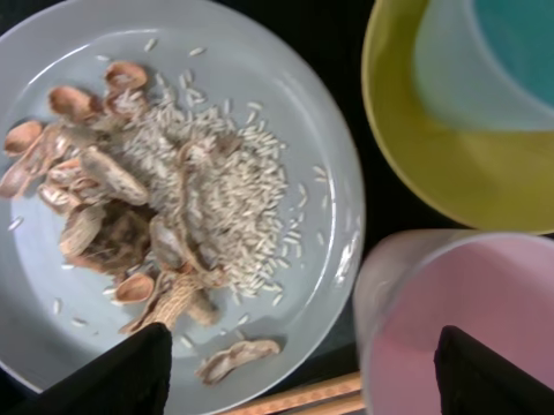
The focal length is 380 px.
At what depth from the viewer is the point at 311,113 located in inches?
6.59

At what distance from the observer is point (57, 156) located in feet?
0.59

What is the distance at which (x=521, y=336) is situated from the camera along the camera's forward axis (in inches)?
5.41

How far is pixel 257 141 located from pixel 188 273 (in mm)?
68

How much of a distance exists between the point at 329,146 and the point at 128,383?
124 mm

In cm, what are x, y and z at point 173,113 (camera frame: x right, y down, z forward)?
(-4.7, -4.3, 17.5)

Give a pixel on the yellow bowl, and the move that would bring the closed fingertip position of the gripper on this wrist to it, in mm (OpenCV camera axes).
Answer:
(478, 173), offset (91, -51, 79)

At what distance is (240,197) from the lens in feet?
0.57

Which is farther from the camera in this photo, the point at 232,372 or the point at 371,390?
the point at 232,372

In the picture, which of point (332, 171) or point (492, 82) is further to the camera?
point (332, 171)

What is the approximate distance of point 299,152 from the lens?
0.575ft

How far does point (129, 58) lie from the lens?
0.18m

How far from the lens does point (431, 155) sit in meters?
0.17

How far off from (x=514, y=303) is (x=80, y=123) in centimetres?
20.3

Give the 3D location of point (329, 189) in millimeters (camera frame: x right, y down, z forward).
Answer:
(25, -8, 174)

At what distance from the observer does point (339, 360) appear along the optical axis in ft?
0.61

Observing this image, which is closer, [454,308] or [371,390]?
[371,390]

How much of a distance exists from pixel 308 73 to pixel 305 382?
149 millimetres

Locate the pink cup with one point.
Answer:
[489,287]
